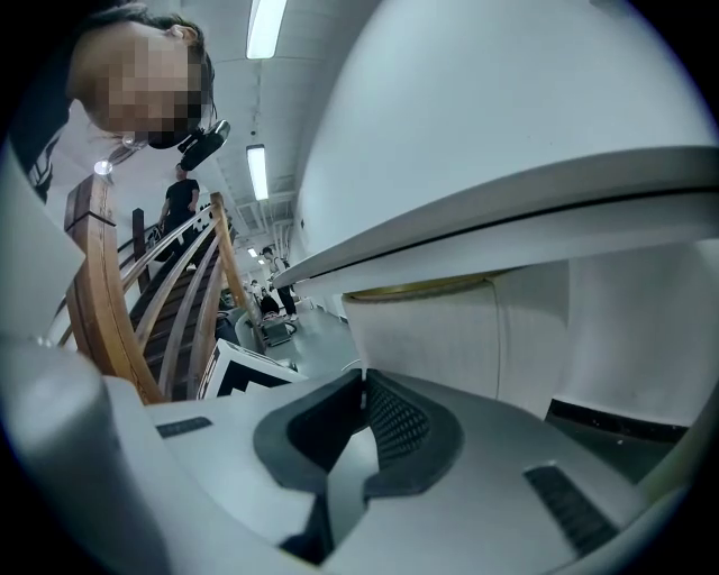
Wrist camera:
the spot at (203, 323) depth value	103.4cm.
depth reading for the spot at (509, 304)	11.4cm.
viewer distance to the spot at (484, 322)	12.4cm.
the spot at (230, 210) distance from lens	254.6cm.
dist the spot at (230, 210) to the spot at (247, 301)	185.3cm.
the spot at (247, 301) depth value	216.9cm.
